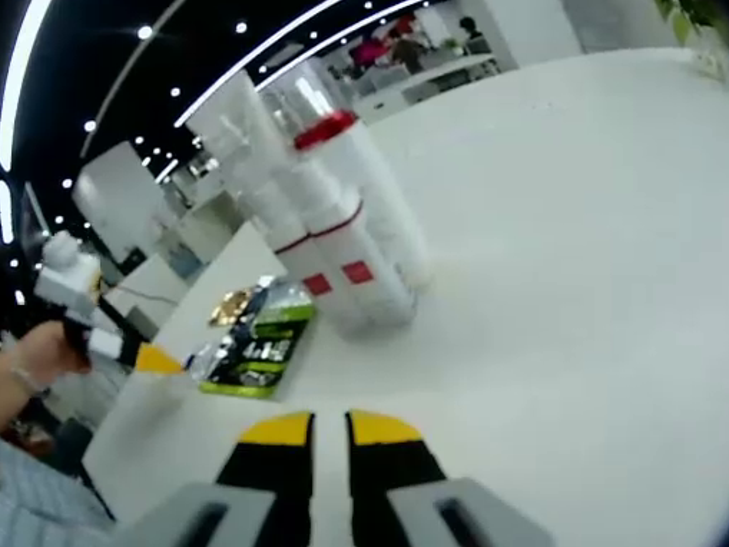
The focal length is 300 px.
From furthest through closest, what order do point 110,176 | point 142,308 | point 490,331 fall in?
point 110,176, point 142,308, point 490,331

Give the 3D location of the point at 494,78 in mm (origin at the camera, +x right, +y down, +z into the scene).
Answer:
(426, -605, 727)

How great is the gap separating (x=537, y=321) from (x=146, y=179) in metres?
4.567

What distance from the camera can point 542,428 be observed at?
10.1 cm

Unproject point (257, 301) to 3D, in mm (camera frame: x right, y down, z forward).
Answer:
(-119, 31, 318)

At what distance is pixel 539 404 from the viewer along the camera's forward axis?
0.363 ft

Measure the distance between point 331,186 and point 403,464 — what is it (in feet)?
0.414

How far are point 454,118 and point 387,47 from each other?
4.223 meters

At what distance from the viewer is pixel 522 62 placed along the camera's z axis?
5.490 feet

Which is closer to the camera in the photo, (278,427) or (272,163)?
(278,427)

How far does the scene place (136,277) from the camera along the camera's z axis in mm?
1569

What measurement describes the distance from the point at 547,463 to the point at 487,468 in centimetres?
2.7

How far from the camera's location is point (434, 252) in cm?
23.8

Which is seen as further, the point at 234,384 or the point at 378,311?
the point at 234,384

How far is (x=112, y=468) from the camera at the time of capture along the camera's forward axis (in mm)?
196

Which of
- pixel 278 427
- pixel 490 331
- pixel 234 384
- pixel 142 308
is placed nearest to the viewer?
pixel 278 427

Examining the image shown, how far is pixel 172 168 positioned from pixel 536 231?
18.532ft

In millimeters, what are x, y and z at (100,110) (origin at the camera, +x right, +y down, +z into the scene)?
(-2968, -1950, 2050)

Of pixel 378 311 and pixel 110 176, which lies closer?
pixel 378 311

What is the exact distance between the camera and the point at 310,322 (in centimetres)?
24.5

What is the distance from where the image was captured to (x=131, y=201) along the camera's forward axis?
3046 mm

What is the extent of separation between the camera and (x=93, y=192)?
8.763 ft

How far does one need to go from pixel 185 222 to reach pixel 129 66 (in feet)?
6.693
